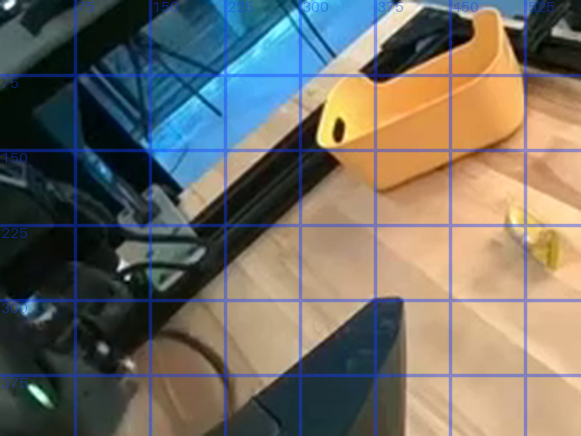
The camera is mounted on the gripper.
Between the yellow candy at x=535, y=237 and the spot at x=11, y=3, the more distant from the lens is the spot at x=11, y=3.
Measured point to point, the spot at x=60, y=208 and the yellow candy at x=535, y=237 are 35.1 centimetres apart.
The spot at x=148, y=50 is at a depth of 361.9 centimetres.
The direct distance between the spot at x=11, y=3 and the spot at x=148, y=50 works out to 233.7 centimetres.
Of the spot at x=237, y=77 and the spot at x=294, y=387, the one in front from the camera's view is the spot at x=294, y=387.
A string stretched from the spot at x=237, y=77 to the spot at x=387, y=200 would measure 303.8 centimetres.
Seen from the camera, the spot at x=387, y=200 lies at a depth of 60.0 centimetres.
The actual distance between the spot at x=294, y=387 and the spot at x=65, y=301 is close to 48.8 centimetres.
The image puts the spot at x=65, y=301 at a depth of 54.5 centimetres.
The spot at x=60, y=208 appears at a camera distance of 62.3 centimetres.
